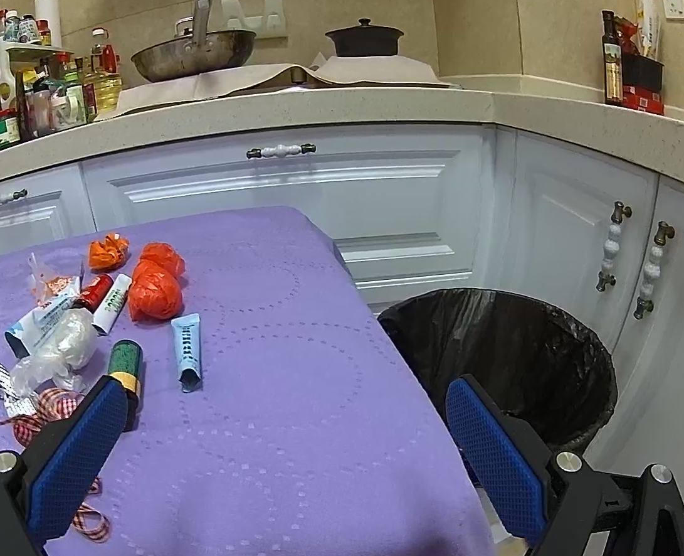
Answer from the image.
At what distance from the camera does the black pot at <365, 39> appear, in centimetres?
79.3 centimetres

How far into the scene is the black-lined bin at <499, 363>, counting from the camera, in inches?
18.4 inches

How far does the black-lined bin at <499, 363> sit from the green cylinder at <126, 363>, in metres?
0.429 metres

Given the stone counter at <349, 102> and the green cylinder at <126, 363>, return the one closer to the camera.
the green cylinder

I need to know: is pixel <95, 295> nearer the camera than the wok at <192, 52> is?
yes

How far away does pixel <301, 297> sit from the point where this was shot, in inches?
13.0 inches

